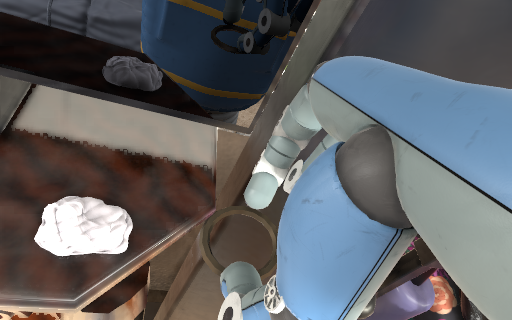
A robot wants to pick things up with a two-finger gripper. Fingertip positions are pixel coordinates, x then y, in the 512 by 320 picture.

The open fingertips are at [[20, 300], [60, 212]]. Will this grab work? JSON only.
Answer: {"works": false, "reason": "finger_hits_object"}

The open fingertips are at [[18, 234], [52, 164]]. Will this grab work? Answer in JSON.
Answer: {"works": false, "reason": "misses"}

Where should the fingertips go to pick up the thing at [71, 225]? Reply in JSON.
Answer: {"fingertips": [[72, 268], [98, 193]]}

